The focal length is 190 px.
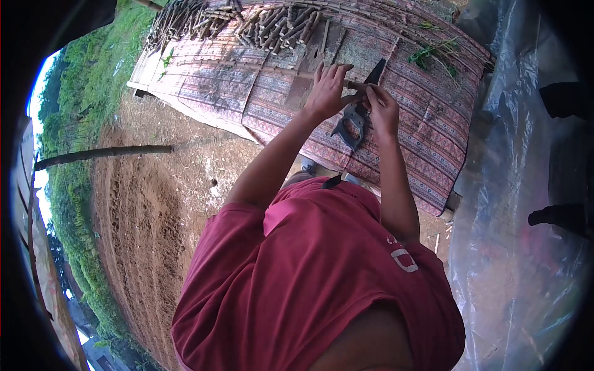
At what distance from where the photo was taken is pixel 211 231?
27.3 cm

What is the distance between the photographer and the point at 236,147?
58.90 inches

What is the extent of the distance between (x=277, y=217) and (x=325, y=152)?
319mm

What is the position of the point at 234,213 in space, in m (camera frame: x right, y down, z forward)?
(-0.121, 0.039, 0.294)

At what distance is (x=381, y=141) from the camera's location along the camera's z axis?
1.284 ft

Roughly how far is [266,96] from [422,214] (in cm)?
131.2

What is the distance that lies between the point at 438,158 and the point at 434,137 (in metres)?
0.08

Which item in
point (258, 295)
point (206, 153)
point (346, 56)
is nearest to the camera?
point (258, 295)

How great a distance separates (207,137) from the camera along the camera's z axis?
153.5 centimetres

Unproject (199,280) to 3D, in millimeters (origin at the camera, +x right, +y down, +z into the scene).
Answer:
(-136, 113, 190)

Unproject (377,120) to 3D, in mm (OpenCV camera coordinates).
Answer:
(152, -153, 378)

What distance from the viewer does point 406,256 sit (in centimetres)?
26.9

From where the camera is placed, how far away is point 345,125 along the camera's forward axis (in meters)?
0.62

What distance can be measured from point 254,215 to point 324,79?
12.67 inches

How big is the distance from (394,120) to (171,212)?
224.7cm

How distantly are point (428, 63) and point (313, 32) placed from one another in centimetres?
46.2

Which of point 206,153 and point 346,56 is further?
point 206,153

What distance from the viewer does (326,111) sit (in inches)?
14.80

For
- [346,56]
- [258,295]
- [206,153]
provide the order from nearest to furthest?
[258,295] → [346,56] → [206,153]

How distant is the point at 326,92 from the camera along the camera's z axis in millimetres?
368

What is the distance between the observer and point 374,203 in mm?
488
